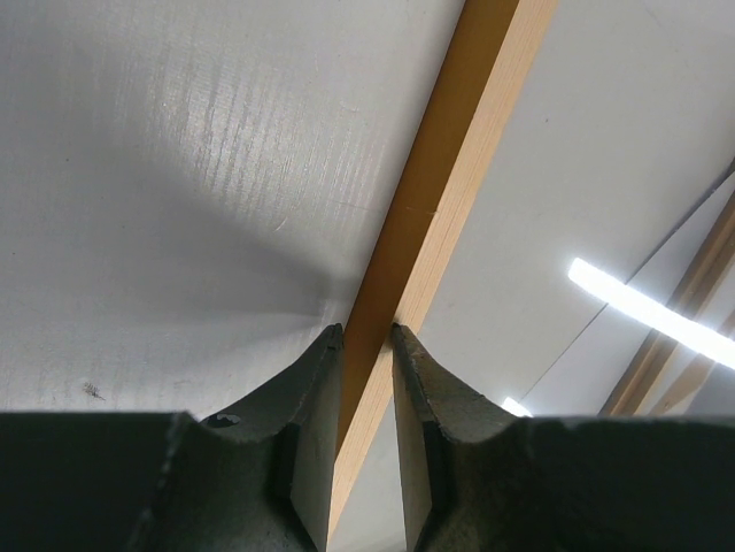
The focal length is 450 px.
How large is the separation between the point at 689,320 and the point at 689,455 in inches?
16.02

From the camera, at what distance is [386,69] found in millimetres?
119

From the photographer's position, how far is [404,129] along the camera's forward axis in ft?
0.428

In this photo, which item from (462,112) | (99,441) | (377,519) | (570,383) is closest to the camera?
(99,441)

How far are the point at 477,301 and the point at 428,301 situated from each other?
4.3 cm

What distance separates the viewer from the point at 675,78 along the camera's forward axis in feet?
0.639

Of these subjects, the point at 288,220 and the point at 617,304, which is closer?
the point at 288,220

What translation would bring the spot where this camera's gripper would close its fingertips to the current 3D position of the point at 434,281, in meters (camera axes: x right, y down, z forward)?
(0.023, -0.018, 0.004)

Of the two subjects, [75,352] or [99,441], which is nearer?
[99,441]

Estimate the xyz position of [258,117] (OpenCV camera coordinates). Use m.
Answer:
(-0.027, -0.039, 0.107)

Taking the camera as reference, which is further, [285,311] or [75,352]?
[285,311]

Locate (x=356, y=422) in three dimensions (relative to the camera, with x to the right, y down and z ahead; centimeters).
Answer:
(-0.5, 5.0, 16.1)

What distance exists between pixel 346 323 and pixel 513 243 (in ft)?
0.262

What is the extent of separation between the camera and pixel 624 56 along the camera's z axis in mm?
170

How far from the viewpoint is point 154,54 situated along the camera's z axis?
9.0 cm

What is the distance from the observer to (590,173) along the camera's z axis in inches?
7.60

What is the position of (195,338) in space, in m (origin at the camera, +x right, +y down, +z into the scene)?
(-0.049, 0.015, 0.125)

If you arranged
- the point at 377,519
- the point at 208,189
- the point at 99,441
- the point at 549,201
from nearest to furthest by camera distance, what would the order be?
the point at 99,441
the point at 208,189
the point at 549,201
the point at 377,519

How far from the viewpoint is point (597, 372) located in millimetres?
305

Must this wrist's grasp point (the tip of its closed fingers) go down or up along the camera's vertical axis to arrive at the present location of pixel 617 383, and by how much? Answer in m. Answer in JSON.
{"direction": "down", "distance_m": 0.059}

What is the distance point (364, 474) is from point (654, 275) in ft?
0.714

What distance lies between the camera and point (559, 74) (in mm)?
155

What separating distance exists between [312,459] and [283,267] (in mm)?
57

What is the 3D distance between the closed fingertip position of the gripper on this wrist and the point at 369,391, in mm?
22

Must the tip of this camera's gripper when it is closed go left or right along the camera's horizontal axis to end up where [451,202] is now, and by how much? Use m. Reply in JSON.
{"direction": "right", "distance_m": 0.027}

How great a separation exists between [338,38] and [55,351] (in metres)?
0.101

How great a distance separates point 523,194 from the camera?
0.573ft
